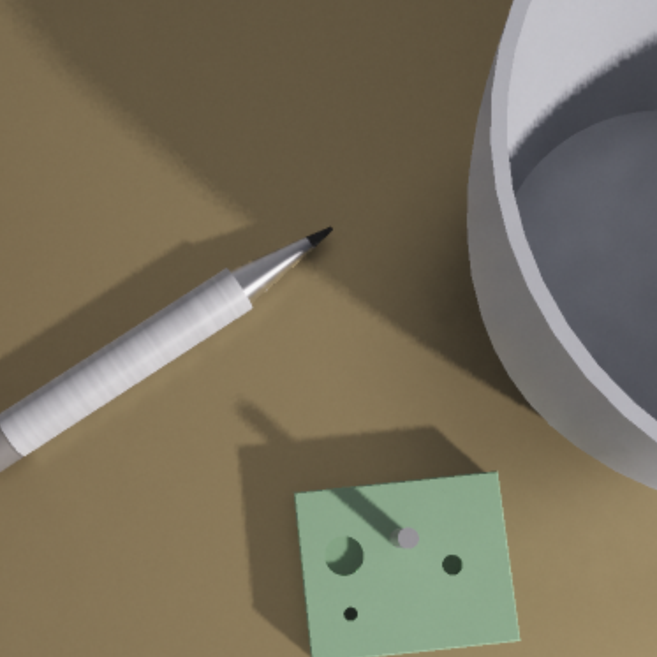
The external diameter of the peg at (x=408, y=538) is 0.6 cm.
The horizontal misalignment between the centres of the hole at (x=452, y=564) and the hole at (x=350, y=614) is 3.6 cm.
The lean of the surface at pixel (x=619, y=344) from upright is 90 degrees.
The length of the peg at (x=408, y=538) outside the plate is 2.7 cm.
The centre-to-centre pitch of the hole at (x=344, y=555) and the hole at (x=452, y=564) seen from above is 3.5 cm.
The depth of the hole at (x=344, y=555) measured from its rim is 0.5 cm.
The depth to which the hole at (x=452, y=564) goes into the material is 0.6 cm.
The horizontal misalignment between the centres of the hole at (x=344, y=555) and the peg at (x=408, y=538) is 1.9 cm.
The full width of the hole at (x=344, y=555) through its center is 1.3 cm.
